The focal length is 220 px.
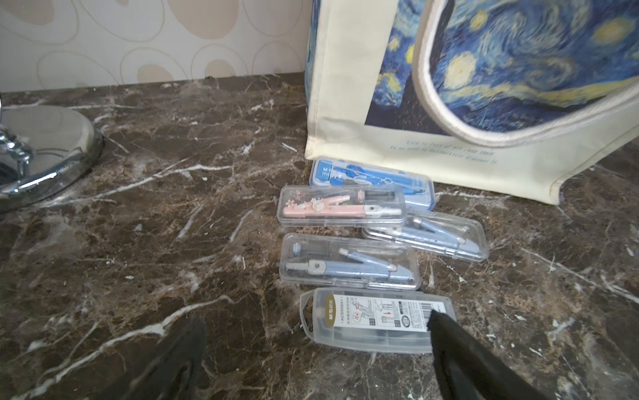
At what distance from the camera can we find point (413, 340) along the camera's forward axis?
0.620 feet

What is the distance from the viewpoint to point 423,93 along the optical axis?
15.4 centimetres

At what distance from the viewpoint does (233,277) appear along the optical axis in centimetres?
21.8

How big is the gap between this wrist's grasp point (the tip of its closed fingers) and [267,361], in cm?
12.4

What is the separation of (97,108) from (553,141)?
615 millimetres

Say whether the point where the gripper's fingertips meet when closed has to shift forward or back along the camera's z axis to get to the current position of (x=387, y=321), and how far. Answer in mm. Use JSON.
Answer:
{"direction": "forward", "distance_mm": 98}

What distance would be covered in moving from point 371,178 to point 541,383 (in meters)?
0.23

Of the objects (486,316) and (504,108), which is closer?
(486,316)

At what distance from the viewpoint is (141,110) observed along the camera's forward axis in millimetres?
335

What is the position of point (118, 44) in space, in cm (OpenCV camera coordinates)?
(-31.8, -23.2, 35.7)

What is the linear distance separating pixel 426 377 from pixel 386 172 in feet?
0.67

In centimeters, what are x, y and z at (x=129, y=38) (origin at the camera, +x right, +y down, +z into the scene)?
(-30.0, -24.0, 35.6)

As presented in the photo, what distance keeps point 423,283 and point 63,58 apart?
59.2 centimetres

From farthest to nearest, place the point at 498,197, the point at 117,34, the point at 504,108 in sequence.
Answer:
1. the point at 117,34
2. the point at 498,197
3. the point at 504,108

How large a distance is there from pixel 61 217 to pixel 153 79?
0.28 meters

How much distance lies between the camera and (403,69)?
21.0cm

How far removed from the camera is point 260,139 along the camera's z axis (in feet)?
1.07

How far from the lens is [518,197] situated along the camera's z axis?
0.31 meters

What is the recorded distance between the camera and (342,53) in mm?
205

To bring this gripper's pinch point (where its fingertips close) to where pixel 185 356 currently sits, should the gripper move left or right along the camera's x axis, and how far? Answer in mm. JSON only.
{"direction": "left", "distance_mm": 48}

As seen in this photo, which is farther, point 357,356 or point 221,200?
point 221,200

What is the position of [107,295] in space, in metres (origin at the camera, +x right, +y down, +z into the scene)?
(-0.187, 0.080, 0.199)

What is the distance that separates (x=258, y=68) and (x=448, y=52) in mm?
363

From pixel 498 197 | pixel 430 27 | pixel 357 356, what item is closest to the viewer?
pixel 430 27

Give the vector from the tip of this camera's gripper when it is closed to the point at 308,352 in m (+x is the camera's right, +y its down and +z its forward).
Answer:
(-0.008, 0.072, 0.096)

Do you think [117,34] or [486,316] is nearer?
[486,316]

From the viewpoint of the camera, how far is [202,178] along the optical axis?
0.28m
